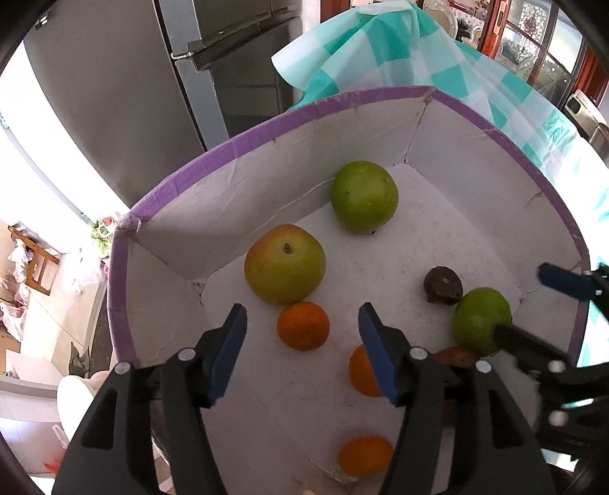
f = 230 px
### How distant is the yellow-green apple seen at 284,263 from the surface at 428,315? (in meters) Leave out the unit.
0.142

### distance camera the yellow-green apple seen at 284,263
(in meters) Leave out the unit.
0.154

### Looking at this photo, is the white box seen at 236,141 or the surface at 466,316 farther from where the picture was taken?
surface at 466,316

